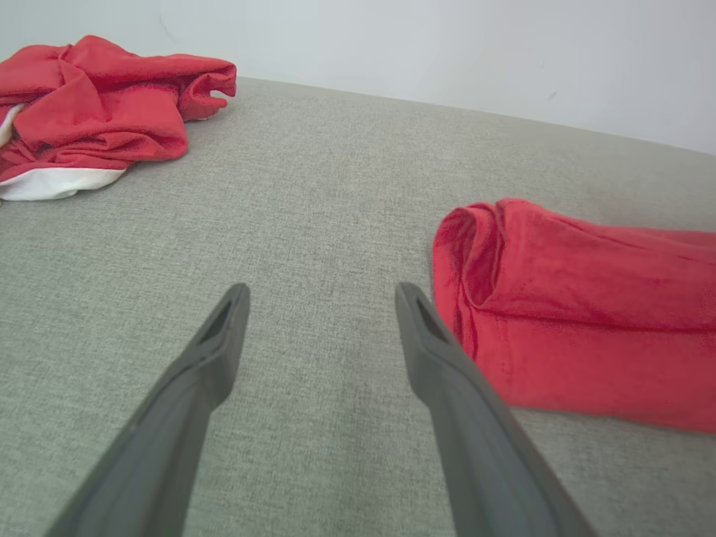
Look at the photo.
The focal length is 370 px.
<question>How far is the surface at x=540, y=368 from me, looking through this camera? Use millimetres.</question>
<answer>159</answer>
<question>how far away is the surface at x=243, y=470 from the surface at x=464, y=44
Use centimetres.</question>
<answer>58.4</answer>
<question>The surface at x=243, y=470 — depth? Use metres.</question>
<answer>0.127</answer>
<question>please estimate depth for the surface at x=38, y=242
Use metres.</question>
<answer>0.176</answer>
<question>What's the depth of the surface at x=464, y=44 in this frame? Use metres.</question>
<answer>0.522</answer>
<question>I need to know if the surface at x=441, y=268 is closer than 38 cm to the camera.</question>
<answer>Yes.</answer>
